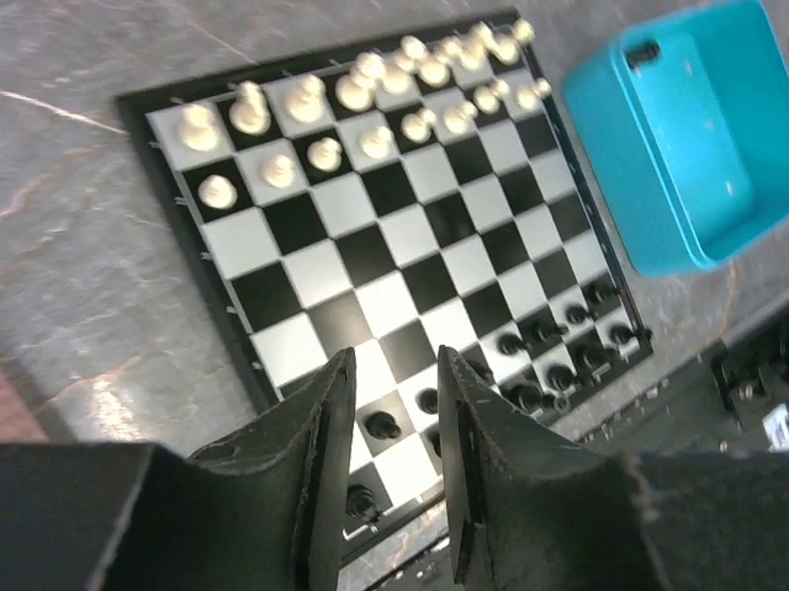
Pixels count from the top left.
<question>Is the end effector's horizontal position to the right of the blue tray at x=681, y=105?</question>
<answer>nope</answer>
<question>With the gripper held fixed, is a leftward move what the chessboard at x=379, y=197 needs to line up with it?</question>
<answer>nope</answer>
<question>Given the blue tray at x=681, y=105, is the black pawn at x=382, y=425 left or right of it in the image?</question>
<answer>left</answer>
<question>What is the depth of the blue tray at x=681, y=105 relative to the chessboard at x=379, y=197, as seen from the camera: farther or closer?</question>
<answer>farther</answer>
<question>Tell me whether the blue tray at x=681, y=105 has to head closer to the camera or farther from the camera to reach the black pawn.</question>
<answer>closer</answer>
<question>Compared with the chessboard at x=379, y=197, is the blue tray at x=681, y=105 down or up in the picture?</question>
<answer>up</answer>
